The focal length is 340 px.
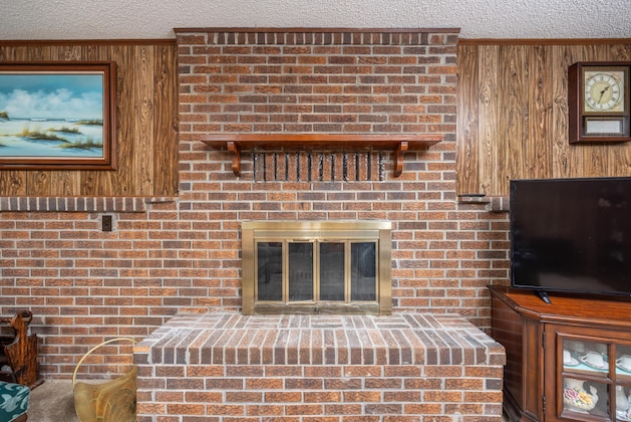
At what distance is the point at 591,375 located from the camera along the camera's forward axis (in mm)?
1593

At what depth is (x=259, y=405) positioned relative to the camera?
1633mm

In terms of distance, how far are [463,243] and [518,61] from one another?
1242 mm

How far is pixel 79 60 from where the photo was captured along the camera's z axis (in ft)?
7.10

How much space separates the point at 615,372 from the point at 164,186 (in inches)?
103

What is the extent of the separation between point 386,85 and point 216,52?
1.06m

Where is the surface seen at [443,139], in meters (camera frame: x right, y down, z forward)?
(0.79, -0.44, 2.09)

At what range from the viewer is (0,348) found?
2043 millimetres

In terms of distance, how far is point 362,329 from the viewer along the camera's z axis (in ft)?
6.10

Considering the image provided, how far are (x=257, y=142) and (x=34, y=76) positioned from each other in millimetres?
1535

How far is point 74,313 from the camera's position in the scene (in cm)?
210

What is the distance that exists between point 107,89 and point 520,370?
9.40ft

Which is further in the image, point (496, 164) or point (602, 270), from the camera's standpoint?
point (496, 164)

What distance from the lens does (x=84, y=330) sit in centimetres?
211

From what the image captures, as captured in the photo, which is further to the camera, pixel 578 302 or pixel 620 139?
pixel 620 139

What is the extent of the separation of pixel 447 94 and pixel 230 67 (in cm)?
135

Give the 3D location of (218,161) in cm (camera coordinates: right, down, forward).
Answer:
(-60, -31, 210)

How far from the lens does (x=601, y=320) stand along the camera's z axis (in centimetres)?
157

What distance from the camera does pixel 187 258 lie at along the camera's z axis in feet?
6.88

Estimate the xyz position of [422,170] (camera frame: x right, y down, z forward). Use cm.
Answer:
(67, -25, 211)
